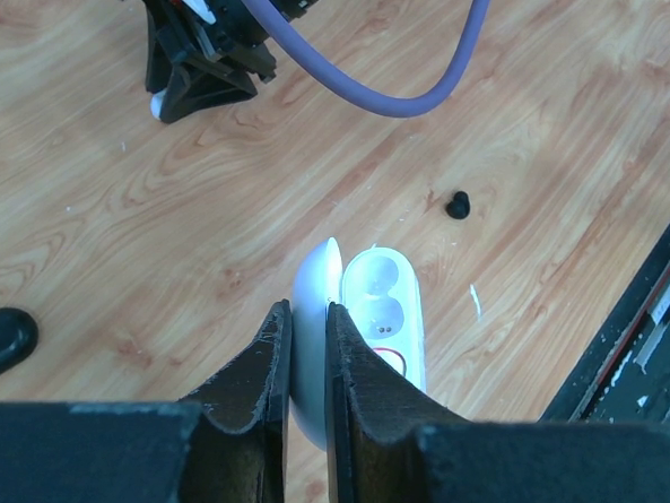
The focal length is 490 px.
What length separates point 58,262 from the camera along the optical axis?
34.6 centimetres

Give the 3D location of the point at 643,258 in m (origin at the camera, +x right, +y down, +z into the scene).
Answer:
(0.319, 0.007, 0.515)

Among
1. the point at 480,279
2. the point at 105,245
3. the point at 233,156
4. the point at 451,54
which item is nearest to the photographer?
the point at 105,245

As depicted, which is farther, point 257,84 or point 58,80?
point 257,84

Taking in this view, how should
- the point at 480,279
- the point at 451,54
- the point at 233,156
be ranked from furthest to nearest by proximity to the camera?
the point at 451,54, the point at 480,279, the point at 233,156

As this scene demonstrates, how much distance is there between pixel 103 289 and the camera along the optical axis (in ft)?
1.154

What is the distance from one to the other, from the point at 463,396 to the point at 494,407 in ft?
0.101

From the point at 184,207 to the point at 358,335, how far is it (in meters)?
0.300

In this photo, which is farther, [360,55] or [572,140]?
[572,140]

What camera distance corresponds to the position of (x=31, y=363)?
0.327 m

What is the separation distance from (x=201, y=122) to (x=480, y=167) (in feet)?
0.867

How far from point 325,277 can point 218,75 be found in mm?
225

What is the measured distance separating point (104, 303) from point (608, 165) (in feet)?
1.672

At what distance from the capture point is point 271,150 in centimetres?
41.7

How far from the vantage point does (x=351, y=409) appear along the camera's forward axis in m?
0.076

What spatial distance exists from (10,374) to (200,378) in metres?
0.128

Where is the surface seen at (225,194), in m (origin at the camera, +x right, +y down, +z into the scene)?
(-0.090, -0.046, 0.396)

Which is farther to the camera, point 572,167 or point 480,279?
point 572,167

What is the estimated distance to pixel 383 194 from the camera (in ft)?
1.442

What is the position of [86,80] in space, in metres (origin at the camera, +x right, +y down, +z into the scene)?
(-0.200, -0.137, 0.383)

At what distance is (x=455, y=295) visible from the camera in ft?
1.438

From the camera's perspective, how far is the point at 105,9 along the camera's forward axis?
15.78 inches

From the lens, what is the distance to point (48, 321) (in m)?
0.336
